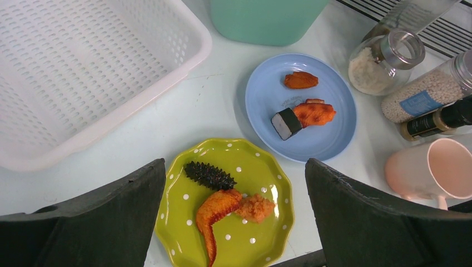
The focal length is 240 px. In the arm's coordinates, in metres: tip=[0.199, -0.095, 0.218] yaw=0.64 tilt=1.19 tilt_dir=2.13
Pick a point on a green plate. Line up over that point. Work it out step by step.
Green plate: at (251, 242)
Where the gripper would land: (211, 191)
Gap right in the image ~ 0.057 m
Gap up in the image ~ -0.069 m
Image right, in the arm's axes = (cos(yaw), sin(yaw)) = (cos(0.64), sin(0.64)) = (0.802, 0.597)
Image up, in the arm's axes = (-sin(yaw), cos(yaw)) = (-0.597, 0.802)
Move = gap right * image right + gap up * image up = 0.057 * (0.802, 0.597) + (-0.069) * (-0.597, 0.802) = (0.087, -0.021) m
Goal = tip + move = (0.199, -0.095) + (0.087, -0.021) = (0.286, -0.116) m
Length of the move = sqrt(0.087**2 + (-0.021)**2) = 0.089 m
Lined up before the move (within 0.02 m)? 0.089 >= 0.02, so no
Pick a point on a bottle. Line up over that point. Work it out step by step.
Bottle: at (451, 117)
Where the gripper would land: (211, 191)
Gap right in the image ~ 0.362 m
Gap up in the image ~ 0.108 m
Image right, in the arm's axes = (cos(yaw), sin(yaw)) = (cos(0.64), sin(0.64)) = (0.802, 0.597)
Image up, in the arm's axes = (-sin(yaw), cos(yaw)) = (-0.597, 0.802)
Move = gap right * image right + gap up * image up = 0.362 * (0.802, 0.597) + 0.108 * (-0.597, 0.802) = (0.226, 0.303) m
Goal = tip + move = (0.199, -0.095) + (0.226, 0.303) = (0.425, 0.208) m
Length of the move = sqrt(0.226**2 + 0.303**2) = 0.378 m
Lined up before the move (within 0.02 m)? 0.378 >= 0.02, so no
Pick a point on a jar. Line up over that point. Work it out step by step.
Jar: at (387, 55)
Where the gripper would land: (211, 191)
Gap right in the image ~ 0.266 m
Gap up in the image ~ 0.205 m
Image right, in the arm's axes = (cos(yaw), sin(yaw)) = (cos(0.64), sin(0.64)) = (0.802, 0.597)
Image up, in the arm's axes = (-sin(yaw), cos(yaw)) = (-0.597, 0.802)
Move = gap right * image right + gap up * image up = 0.266 * (0.802, 0.597) + 0.205 * (-0.597, 0.802) = (0.091, 0.323) m
Goal = tip + move = (0.199, -0.095) + (0.091, 0.323) = (0.290, 0.228) m
Length of the move = sqrt(0.091**2 + 0.323**2) = 0.336 m
Lined up before the move (within 0.02 m)? 0.336 >= 0.02, so no
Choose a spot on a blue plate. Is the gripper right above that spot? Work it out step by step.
Blue plate: at (318, 142)
Where the gripper would land: (211, 191)
Gap right in the image ~ 0.179 m
Gap up in the image ~ 0.083 m
Image right, in the arm's axes = (cos(yaw), sin(yaw)) = (cos(0.64), sin(0.64)) = (0.802, 0.597)
Image up, in the arm's axes = (-sin(yaw), cos(yaw)) = (-0.597, 0.802)
Move = gap right * image right + gap up * image up = 0.179 * (0.802, 0.597) + 0.083 * (-0.597, 0.802) = (0.094, 0.173) m
Goal = tip + move = (0.199, -0.095) + (0.094, 0.173) = (0.293, 0.078) m
Length of the move = sqrt(0.094**2 + 0.173**2) = 0.197 m
Lined up (within 0.02 m)? 0.197 >= 0.02, so no
